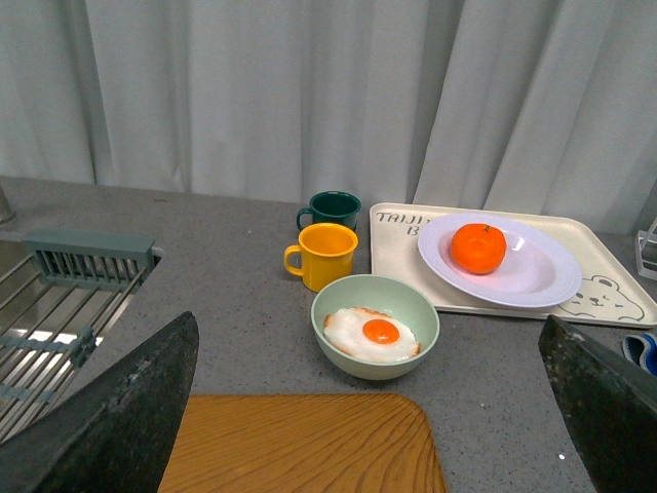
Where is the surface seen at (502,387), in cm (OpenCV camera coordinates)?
(18.4, 14.2, 42.9)

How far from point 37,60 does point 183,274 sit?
444 millimetres

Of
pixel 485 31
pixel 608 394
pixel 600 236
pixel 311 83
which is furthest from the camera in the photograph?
pixel 600 236

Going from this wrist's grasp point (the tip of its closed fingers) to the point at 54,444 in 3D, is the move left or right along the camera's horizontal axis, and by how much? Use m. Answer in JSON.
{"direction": "left", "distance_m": 0.050}

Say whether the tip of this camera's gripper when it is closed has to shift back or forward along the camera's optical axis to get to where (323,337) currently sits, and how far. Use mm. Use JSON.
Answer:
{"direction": "forward", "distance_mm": 300}

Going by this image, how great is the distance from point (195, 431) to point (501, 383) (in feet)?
1.018

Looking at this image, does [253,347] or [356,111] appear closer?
[253,347]

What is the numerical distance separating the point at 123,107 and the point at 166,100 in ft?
0.239

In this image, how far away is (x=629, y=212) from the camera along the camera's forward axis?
700 mm

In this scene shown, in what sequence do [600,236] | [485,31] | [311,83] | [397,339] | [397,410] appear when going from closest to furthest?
1. [397,410]
2. [397,339]
3. [485,31]
4. [311,83]
5. [600,236]

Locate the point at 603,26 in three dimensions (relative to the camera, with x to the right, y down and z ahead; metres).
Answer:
(0.369, -0.304, 0.545)

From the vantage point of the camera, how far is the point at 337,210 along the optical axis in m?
0.639

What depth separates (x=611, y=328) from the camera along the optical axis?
1.696 ft

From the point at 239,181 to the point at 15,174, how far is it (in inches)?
17.97

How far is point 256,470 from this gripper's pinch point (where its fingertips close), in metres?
0.285

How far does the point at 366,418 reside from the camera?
1.242 ft

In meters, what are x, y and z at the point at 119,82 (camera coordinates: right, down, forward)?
(-0.336, -0.274, 0.655)

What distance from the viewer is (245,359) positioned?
1.447 ft

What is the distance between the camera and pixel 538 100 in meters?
0.600

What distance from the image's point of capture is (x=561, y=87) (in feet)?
1.933

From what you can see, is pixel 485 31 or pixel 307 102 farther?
pixel 307 102

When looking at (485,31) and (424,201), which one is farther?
(424,201)

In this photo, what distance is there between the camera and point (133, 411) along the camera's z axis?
0.234 ft

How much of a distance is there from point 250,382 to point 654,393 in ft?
1.264

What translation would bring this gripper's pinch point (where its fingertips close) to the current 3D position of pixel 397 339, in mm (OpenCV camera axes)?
(66, 77, 348)

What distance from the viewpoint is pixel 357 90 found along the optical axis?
0.636m

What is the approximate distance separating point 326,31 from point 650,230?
605mm
